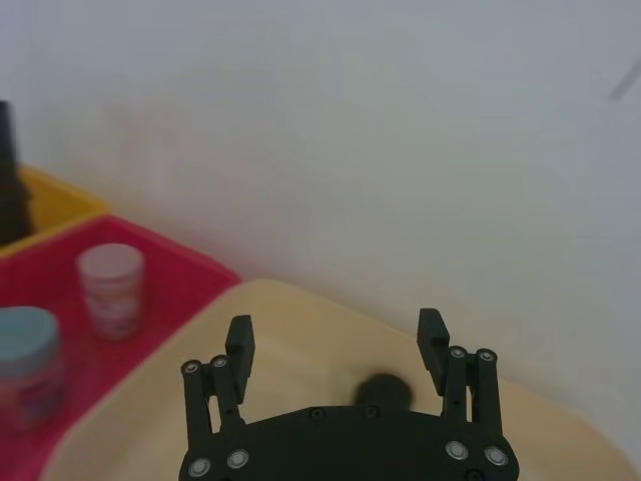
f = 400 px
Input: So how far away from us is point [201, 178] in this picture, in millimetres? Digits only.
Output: 431
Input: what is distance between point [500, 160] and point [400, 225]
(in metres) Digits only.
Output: 0.100
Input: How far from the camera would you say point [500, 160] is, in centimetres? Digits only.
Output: 28.8
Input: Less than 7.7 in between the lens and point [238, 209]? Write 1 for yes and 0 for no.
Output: 0
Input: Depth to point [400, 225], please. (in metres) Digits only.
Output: 0.352
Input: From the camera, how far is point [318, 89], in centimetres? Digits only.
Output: 33.1
